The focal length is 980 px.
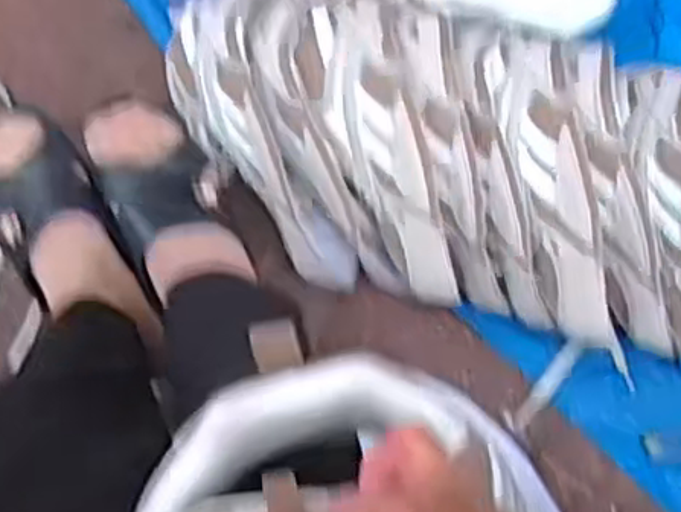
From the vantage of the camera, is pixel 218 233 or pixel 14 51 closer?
pixel 218 233

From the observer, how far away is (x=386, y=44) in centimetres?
70.7

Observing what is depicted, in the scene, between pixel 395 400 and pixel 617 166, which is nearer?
pixel 395 400

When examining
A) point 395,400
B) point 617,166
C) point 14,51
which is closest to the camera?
point 395,400

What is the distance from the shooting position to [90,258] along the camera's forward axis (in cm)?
69.6

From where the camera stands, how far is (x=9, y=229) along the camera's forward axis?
708 mm

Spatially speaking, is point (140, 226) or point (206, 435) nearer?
point (206, 435)

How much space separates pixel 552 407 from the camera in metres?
0.750

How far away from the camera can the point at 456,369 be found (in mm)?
781

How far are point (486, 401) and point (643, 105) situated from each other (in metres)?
0.255

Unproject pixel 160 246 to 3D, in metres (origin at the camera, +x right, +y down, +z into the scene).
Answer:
(-0.127, -0.007, 0.699)

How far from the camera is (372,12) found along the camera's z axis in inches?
28.95

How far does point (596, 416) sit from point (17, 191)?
465mm

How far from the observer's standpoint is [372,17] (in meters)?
0.728

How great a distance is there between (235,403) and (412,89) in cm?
39.6

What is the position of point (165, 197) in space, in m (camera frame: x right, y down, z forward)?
(-0.125, -0.042, 0.712)

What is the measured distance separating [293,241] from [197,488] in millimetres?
439

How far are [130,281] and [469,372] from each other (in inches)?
10.79

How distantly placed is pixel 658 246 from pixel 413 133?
0.663 ft

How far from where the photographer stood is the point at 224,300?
77.5 centimetres

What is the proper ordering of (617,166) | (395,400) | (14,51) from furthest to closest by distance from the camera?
(14,51)
(617,166)
(395,400)

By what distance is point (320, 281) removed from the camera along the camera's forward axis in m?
0.779

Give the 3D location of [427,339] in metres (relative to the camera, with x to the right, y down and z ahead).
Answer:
(0.070, 0.067, 0.786)
